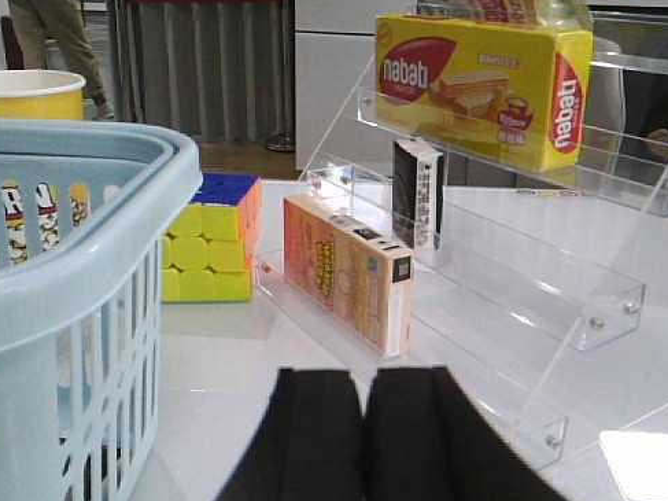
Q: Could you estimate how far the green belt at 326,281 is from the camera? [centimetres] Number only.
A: No green belt in this image.
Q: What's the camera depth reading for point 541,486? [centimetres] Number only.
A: 7.9
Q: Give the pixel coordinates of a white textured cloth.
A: White textured cloth not found.
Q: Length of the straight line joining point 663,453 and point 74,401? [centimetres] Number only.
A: 34.2
